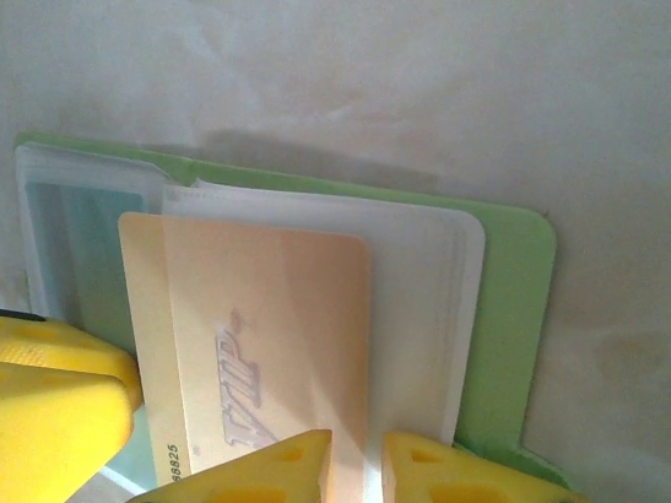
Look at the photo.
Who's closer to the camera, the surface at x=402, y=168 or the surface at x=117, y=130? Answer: The surface at x=402, y=168 is in front.
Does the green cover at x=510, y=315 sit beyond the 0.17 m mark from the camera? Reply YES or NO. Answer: NO
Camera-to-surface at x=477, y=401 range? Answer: Somewhere near 0.081 m.
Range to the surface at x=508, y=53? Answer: About 0.069 m from the camera.
